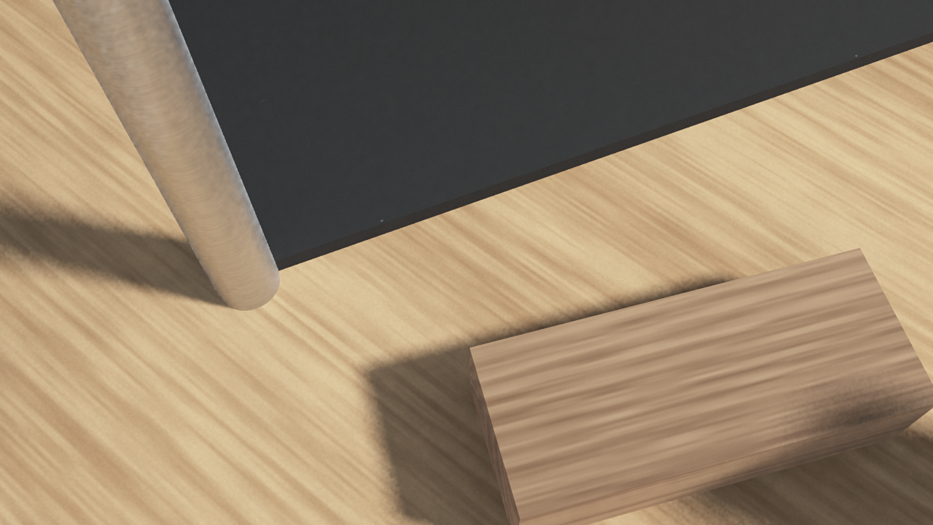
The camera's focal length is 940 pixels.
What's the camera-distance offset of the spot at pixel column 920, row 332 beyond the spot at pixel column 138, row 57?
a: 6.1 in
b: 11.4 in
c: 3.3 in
c
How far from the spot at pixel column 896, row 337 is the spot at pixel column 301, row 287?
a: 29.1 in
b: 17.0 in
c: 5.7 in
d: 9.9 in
c
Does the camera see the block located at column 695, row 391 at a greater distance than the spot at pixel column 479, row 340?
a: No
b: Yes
a
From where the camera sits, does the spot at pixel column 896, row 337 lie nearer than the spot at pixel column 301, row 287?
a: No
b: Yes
b
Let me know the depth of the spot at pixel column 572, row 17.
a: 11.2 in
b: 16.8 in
a
